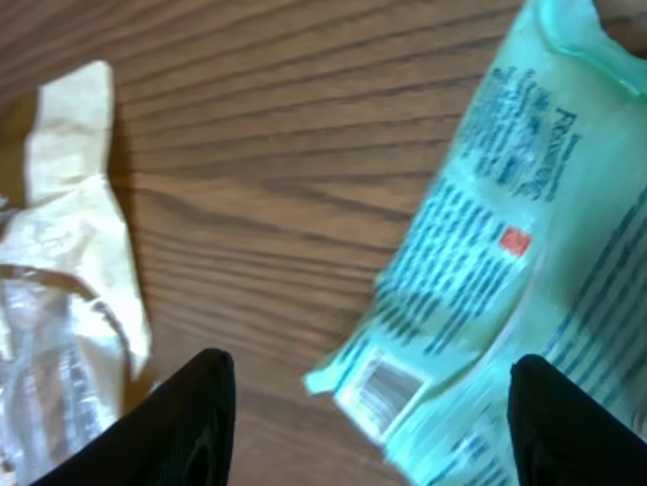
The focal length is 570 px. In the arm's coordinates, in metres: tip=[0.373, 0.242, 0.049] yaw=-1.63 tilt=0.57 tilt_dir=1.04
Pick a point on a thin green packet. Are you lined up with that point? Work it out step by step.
Thin green packet: pixel (625, 247)
Spot straight below the gripper: (455, 307)
Gap right in the picture ≈ 0.034 m
Gap up in the picture ≈ 0.021 m
Picture right, in the arm's axes = (cos(yaw), sin(yaw)) = (cos(-1.63), sin(-1.63)) = (-0.059, -0.998)
Picture up, in the arm's axes = (-sin(yaw), cos(yaw)) = (0.998, -0.059)
Move = gap right · picture right + gap up · picture up = 0.034 · (-0.059, -0.998) + 0.021 · (0.998, -0.059) = (0.019, -0.035) m
Target = tip + move = (0.373, 0.242) + (0.019, -0.035) = (0.392, 0.207) m
Length of the move = √(0.019² + (-0.035)²) = 0.040 m
Lined up (within 0.02 m)? 0.040 ≥ 0.02, so no
